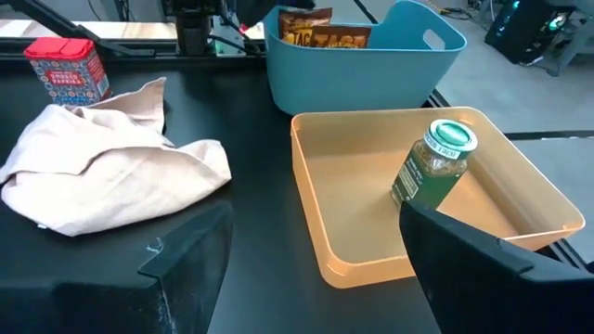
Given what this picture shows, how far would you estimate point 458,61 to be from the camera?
8.500ft

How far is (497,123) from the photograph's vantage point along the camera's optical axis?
199.9cm

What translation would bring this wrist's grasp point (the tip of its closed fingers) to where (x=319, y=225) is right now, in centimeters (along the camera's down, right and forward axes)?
(3.3, 1.1, 15.0)

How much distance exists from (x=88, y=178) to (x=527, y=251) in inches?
12.98

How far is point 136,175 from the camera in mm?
286

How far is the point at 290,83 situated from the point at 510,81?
2.768m

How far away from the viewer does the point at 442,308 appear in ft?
0.272

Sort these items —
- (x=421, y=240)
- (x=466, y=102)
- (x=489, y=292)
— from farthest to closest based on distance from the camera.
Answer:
(x=466, y=102)
(x=421, y=240)
(x=489, y=292)

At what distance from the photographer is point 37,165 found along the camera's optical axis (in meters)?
0.298

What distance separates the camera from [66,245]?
0.283 m

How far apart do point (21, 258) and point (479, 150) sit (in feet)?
1.692

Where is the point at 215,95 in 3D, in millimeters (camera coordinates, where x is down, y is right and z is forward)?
(-111, -123, 471)

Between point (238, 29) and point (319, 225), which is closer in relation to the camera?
point (319, 225)

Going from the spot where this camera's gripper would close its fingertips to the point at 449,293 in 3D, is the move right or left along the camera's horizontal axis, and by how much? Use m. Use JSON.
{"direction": "right", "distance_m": 0.031}

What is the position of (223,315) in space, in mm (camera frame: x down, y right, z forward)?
(128, -61, 255)

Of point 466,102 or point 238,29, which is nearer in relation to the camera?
point 238,29

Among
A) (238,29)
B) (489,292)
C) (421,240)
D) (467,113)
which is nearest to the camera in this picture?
(489,292)

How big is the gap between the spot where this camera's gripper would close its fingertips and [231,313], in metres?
0.195

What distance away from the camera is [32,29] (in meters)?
0.553

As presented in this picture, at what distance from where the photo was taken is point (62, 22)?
43.4 centimetres

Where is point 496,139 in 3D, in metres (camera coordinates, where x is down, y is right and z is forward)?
(-0.033, 0.248, 0.368)

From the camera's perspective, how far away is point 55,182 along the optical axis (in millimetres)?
290

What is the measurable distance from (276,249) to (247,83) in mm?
302

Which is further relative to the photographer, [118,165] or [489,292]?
[118,165]

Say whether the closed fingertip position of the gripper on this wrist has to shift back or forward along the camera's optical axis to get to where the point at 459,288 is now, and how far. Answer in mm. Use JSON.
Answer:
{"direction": "back", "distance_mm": 34}

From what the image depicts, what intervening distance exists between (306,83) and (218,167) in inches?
6.08

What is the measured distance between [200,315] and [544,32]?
3432 mm
